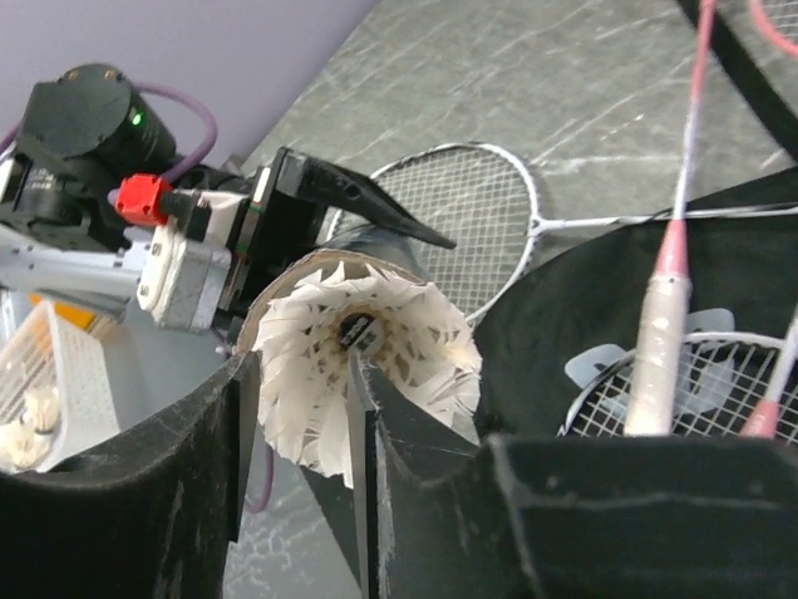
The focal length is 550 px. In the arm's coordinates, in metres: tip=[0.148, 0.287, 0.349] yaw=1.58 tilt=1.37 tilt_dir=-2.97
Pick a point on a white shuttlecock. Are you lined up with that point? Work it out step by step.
White shuttlecock: pixel (379, 313)
Where the gripper would land if lowered straight down: (606, 478)
Error right in the image: about 0.010 m (as if seen from straight overhead; perspective puts the point's pixel left of the landing spot)
Error up in the image: about 0.020 m
Image right, in the arm's axes = (cos(yaw), sin(yaw)) = (cos(1.58), sin(1.58)) = (-0.009, 1.000)
Image up, in the arm's axes = (-sin(yaw), cos(yaw)) = (-1.000, -0.009)
Move = error right * image right + error up * image up = 0.010 * (-0.009, 1.000) + 0.020 * (-1.000, -0.009) = (-0.020, 0.010) m
New position = tip + move = (0.148, 0.287) + (-0.020, 0.010) = (0.128, 0.297) m
Distance to move = sqrt((-0.020)^2 + 0.010^2) = 0.022 m
Lined up (within 0.02 m)? 0.022 >= 0.02, so no
